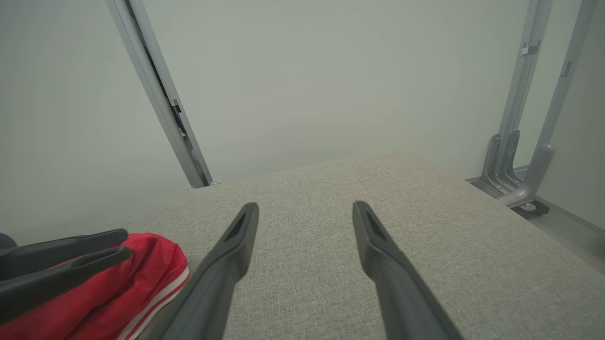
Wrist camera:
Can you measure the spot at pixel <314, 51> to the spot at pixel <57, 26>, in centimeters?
60.7 centimeters
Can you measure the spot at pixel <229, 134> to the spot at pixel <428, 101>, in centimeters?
60.8 centimeters
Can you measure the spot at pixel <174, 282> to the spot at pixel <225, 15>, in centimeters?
60.1 centimeters
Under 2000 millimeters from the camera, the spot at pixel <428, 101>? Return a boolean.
true
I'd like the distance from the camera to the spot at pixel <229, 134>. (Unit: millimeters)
687 millimeters
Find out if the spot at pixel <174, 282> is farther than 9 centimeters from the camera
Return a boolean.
true
